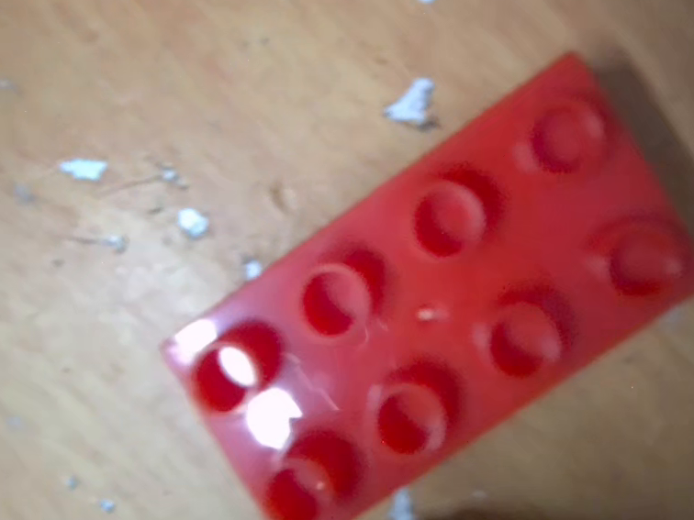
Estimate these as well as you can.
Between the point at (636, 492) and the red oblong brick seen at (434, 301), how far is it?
4.8cm
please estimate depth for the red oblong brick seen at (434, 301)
7.6cm
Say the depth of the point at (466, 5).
8.9cm
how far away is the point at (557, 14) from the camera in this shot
8.7cm
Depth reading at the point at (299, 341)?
7.9cm
